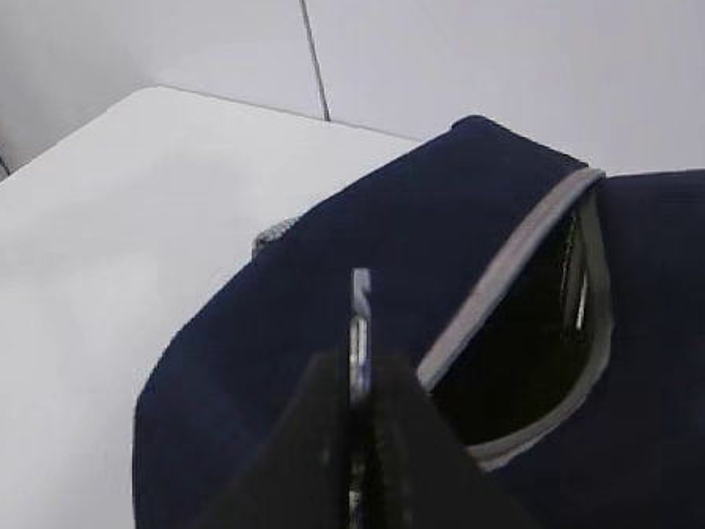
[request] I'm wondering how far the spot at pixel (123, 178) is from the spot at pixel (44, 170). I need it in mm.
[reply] 91 mm
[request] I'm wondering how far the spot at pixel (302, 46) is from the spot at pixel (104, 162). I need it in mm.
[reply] 222 mm
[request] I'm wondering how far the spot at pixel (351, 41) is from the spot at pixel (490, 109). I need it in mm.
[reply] 134 mm
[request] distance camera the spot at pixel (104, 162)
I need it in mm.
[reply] 739 mm
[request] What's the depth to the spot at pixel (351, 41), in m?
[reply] 0.652 m
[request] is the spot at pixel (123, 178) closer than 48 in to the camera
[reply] yes
